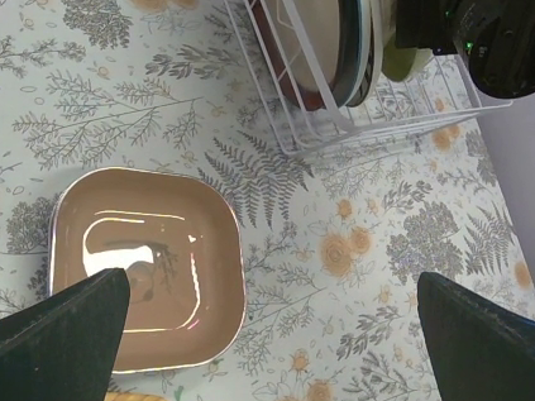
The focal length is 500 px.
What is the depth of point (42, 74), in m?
0.384
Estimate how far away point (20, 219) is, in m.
0.350
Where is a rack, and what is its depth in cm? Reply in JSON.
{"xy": [439, 98], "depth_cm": 71.2}
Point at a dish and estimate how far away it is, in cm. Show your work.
Location: (161, 227)
Edges: (147, 172), (147, 370)
Size in the image = 370 - 172 = 198 px
True size ≈ 14.5 cm
Depth = focal length · true size / size in the image = 500 · 14.5 / 198 = 36.6 cm
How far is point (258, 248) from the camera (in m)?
0.463
